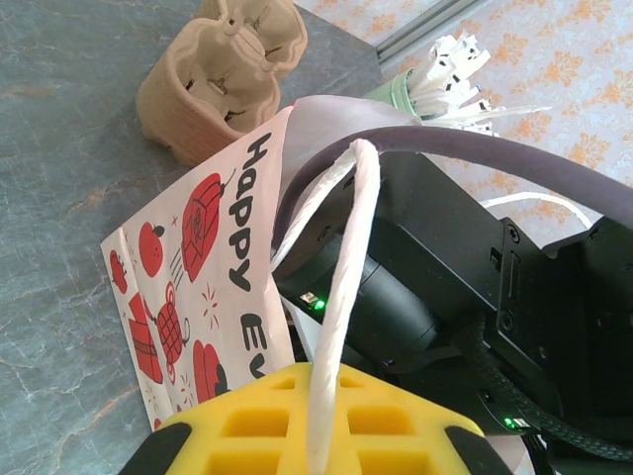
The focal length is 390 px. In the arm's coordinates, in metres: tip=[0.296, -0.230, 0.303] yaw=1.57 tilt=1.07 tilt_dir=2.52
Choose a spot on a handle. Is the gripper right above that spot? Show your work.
Handle: pixel (346, 257)
Going straight down, the gripper lands at: (34, 380)
Gap right in the picture ≈ -0.014 m (measured parallel to the ground, though from here the point appears right of the landing spot)
Gap up in the picture ≈ 0.023 m
Picture right, in the arm's axes = (cos(yaw), sin(yaw)) = (cos(1.57), sin(1.57)) = (0.001, 1.000)
Picture up, in the arm's axes = (-sin(yaw), cos(yaw)) = (-1.000, 0.001)
Move = gap right × picture right + gap up × picture up = -0.014 × (0.001, 1.000) + 0.023 × (-1.000, 0.001) = (-0.023, -0.014) m
Target = tip + move = (0.296, -0.230) + (-0.023, -0.014) = (0.273, -0.244) m
Distance to move = √((-0.023)² + (-0.014)²) = 0.027 m
Lined up (within 0.02 m)? 0.027 ≥ 0.02, so no
